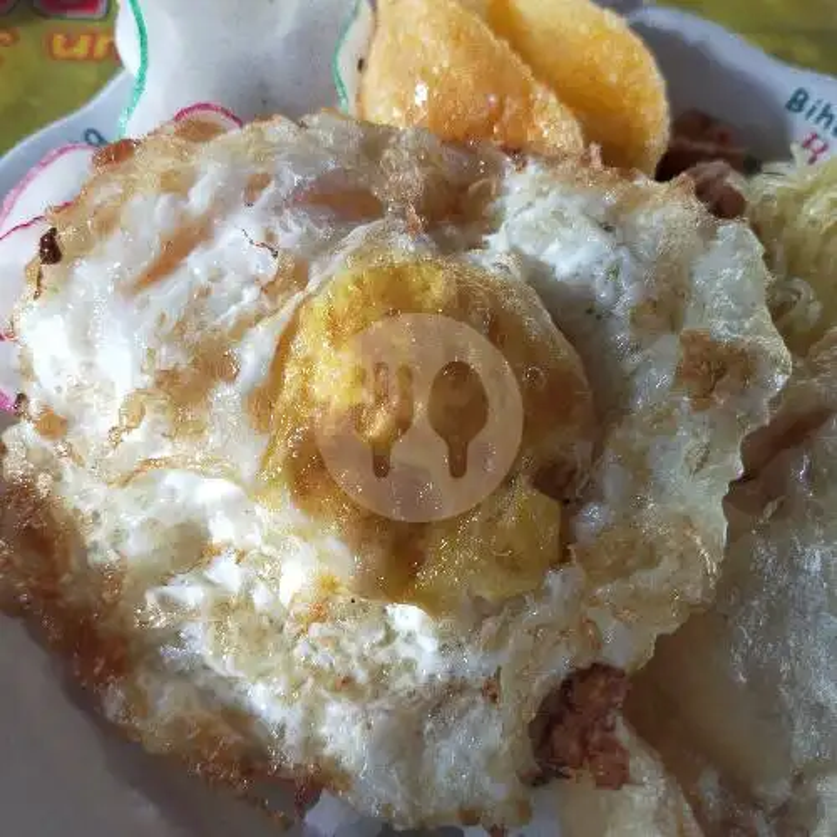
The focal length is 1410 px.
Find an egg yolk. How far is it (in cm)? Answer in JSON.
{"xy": [449, 409], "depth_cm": 18.0}
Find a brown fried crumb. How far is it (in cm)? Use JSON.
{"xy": [583, 727], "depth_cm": 19.0}
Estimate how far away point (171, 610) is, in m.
0.203
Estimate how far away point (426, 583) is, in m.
0.181
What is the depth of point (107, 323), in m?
0.193
